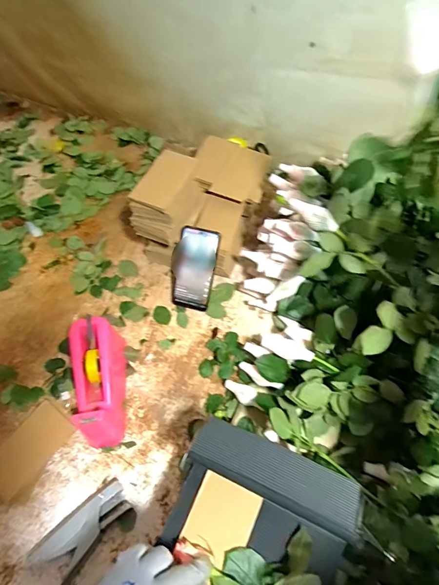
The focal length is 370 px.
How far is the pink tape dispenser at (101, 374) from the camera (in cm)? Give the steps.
Opposite edges: (96, 316), (100, 448)
Real size across the line of sight ≈ 22.7 cm
Size in the image = √((100 - 96)² + (448 - 316)²) = 132 px
Distance = focal length · real size / size in the image = 370 · 22.7 / 132 = 63.6 cm
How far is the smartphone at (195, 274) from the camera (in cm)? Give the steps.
Opposite edges: (200, 228), (185, 307)
Real size across the line of sight ≈ 16.1 cm
Size in the image = √((200 - 185)² + (307 - 228)²) = 80 px
Distance = focal length · real size / size in the image = 370 · 16.1 / 80 = 74.5 cm
